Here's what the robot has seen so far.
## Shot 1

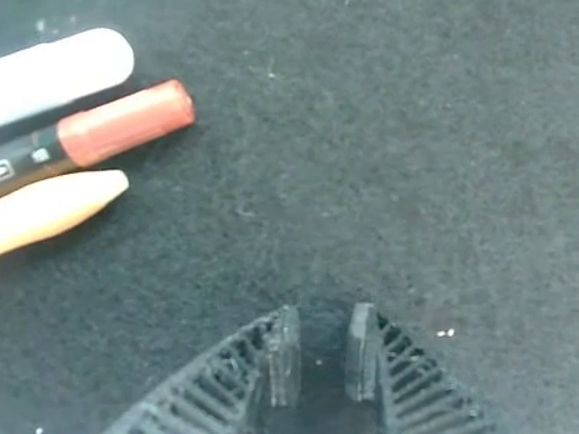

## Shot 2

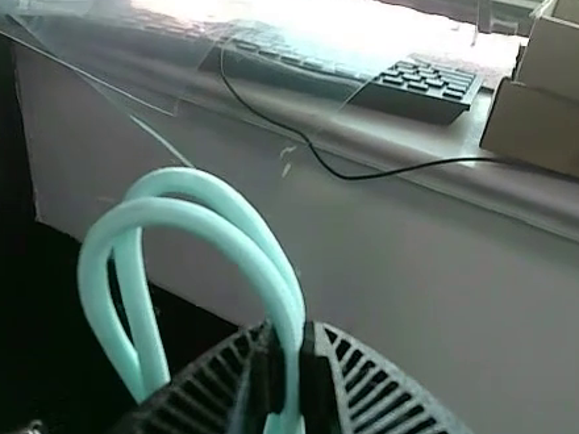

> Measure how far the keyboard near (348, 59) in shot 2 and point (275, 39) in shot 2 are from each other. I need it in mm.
70 mm
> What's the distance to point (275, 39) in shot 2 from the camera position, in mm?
510 mm
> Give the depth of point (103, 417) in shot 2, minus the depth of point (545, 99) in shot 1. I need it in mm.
407 mm
